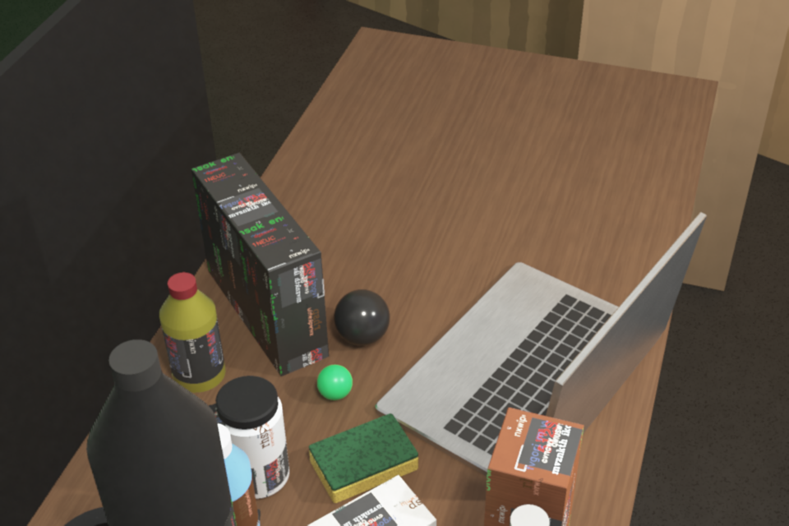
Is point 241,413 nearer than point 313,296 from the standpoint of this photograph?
Yes

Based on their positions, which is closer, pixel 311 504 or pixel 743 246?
pixel 311 504

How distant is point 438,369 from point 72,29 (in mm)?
774

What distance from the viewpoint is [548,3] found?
3374mm

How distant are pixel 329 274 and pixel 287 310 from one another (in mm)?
199

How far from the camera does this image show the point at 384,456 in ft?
3.91

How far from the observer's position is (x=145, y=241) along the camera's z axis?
2003 mm

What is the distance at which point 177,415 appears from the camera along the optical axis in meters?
0.73

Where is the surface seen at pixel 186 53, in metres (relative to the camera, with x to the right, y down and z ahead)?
(-0.369, -0.371, 2.011)

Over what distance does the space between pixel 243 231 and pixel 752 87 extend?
1515 millimetres

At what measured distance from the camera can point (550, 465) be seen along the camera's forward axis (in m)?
0.94

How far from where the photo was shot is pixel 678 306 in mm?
2749

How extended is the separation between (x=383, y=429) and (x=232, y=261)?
27.5 centimetres

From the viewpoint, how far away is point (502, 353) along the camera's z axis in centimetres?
132.1

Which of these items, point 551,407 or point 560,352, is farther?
point 560,352

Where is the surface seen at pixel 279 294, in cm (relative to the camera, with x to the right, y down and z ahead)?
(-12.6, 3.4, 123.3)

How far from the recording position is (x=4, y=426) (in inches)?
66.12
